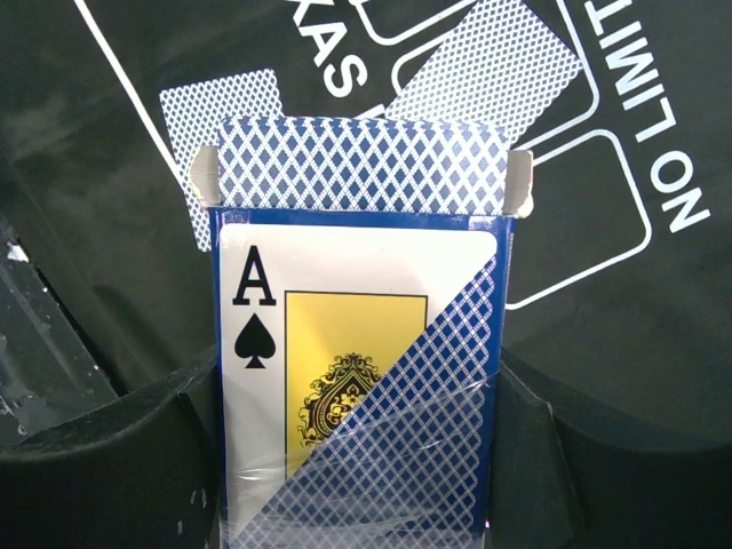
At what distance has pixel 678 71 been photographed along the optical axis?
0.26 meters

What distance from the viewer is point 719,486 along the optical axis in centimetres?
4.8

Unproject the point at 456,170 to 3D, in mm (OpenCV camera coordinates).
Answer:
(19, -22, 106)

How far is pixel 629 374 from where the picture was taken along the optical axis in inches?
11.41

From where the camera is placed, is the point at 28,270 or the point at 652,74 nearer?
the point at 652,74

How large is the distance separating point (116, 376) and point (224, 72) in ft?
0.62

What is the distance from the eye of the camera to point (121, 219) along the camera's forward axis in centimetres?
27.5

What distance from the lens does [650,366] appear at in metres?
0.29

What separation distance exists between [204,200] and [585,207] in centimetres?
22.6

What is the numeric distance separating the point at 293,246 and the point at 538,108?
0.20m

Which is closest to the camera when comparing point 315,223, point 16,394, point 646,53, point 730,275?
point 315,223

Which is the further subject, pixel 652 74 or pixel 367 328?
pixel 652 74

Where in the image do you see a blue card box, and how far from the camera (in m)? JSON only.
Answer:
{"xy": [359, 378], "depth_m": 0.111}

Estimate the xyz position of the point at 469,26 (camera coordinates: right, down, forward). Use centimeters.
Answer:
(5.3, -12.6, 25.2)

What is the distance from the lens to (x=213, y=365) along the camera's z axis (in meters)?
0.12

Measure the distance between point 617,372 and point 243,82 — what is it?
10.47 inches

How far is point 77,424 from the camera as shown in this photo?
0.274 feet

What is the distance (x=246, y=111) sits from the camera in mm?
262
